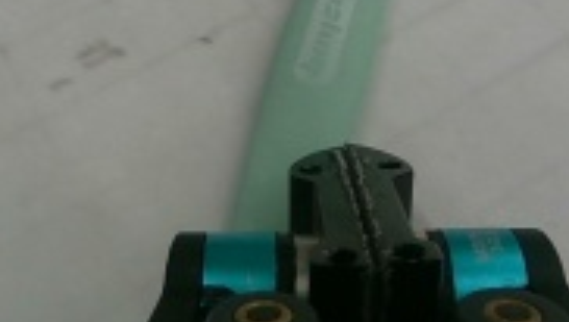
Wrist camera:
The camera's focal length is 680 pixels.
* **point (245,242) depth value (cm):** 8
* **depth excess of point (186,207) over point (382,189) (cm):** 3
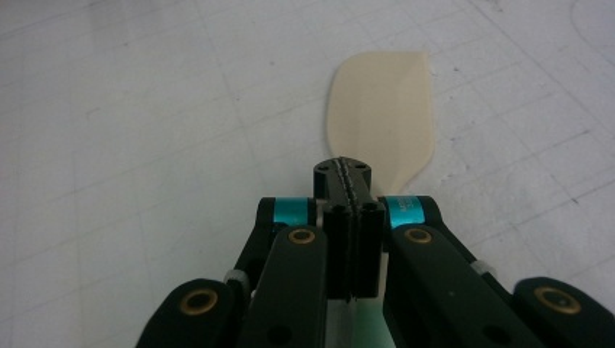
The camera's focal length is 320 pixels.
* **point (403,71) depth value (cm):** 14
